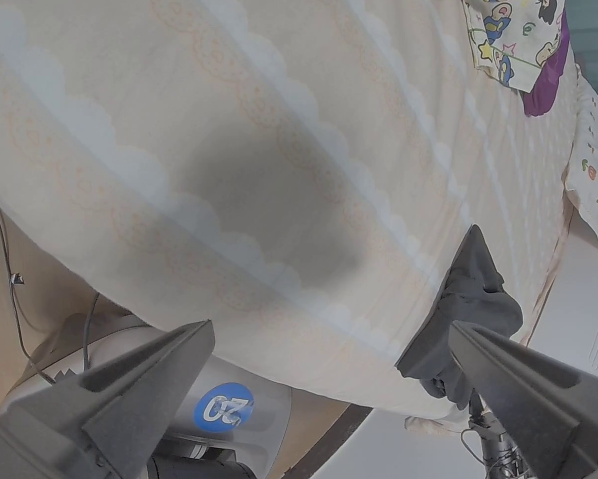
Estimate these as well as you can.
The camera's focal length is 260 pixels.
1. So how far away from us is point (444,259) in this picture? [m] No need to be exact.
about 0.23 m
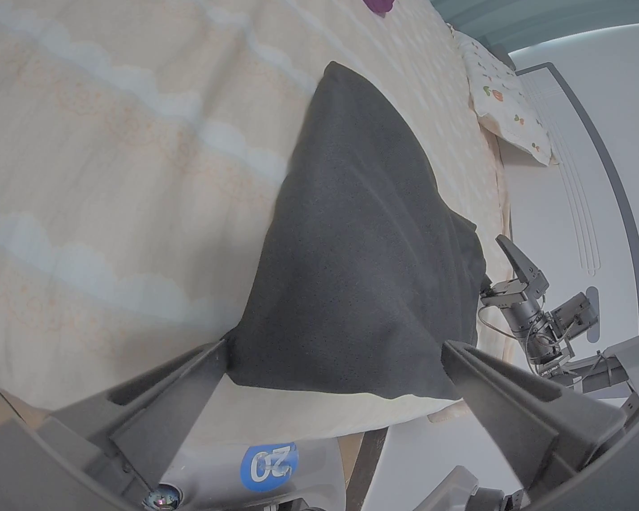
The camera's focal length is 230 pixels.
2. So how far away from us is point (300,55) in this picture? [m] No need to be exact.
about 0.13 m
